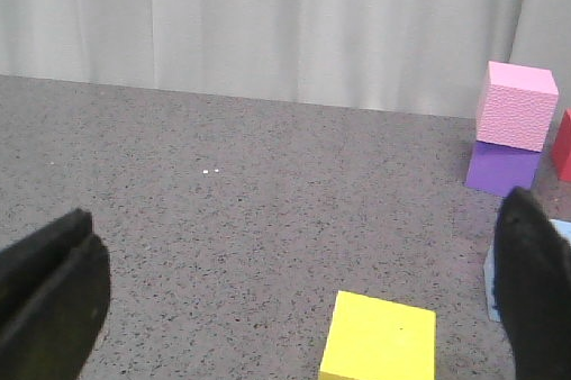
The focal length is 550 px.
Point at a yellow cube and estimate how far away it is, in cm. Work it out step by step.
Position in the image: (377, 362)
Opposite edges: (321, 359), (435, 375)
Size in pixels = √((435 - 321)² + (375 - 359)²) = 115 px
Real size ≈ 6.0 cm
Depth = focal length · real size / size in pixels = 550 · 6.0 / 115 = 28.7 cm
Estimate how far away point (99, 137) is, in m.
0.595
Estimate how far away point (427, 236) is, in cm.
49.4
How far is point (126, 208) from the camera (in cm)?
49.3
